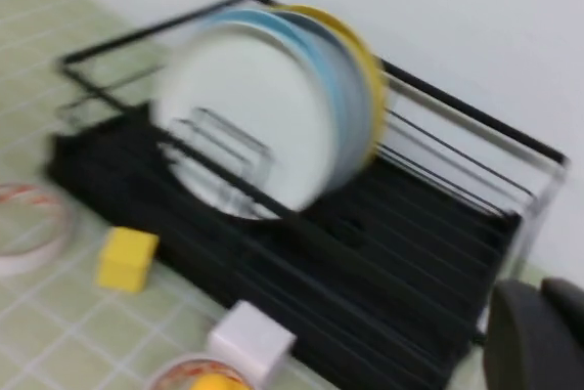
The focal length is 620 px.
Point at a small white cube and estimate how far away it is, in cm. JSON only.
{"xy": [246, 339], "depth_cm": 49.8}
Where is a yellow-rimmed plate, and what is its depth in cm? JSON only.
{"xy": [371, 68], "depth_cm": 59.9}
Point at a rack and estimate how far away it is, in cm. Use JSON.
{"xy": [380, 274], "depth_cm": 44.2}
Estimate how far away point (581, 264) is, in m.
0.73
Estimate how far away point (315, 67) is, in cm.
53.8
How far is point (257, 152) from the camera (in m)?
0.59
